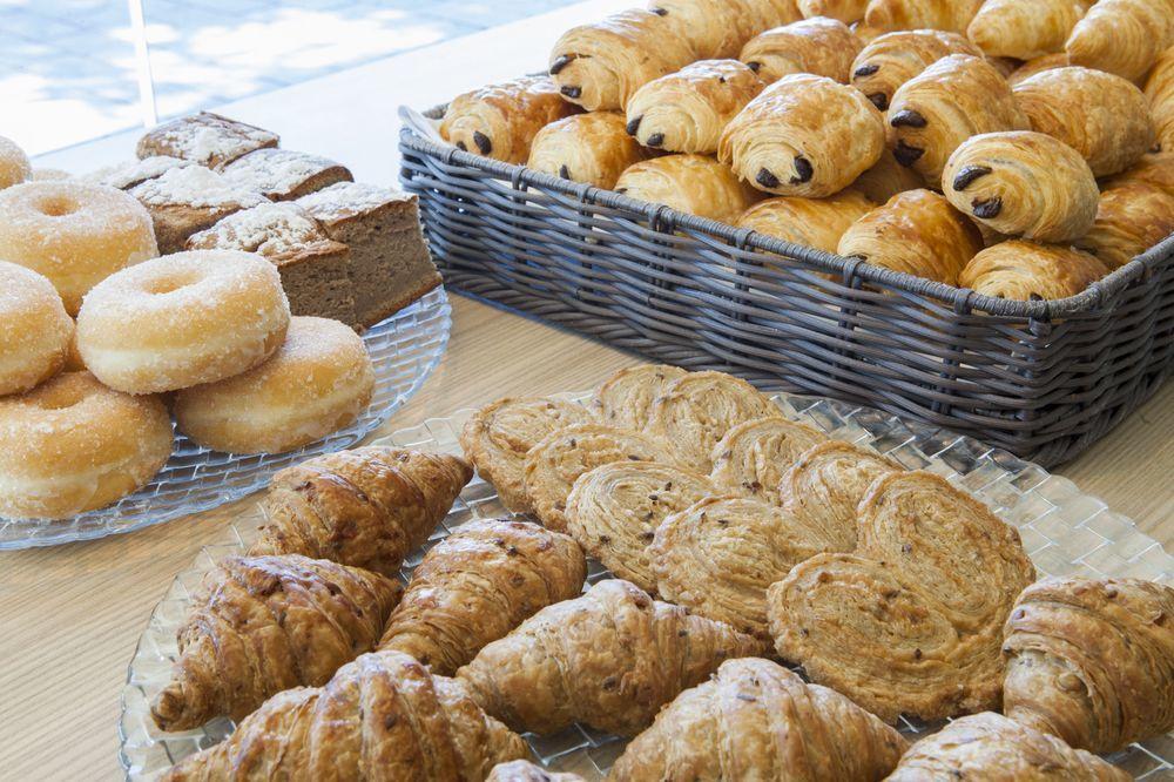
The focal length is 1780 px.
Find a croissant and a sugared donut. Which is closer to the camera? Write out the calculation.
Croissant: at (598, 661), depth ≈ 64.2 cm
Sugared donut: at (183, 321), depth ≈ 78.2 cm
Comparison: 64.2 < 78.2
Answer: croissant
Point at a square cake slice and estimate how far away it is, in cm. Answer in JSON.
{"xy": [290, 256], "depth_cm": 90.0}
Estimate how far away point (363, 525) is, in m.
0.720
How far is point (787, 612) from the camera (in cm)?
66.6
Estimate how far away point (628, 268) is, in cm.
89.4
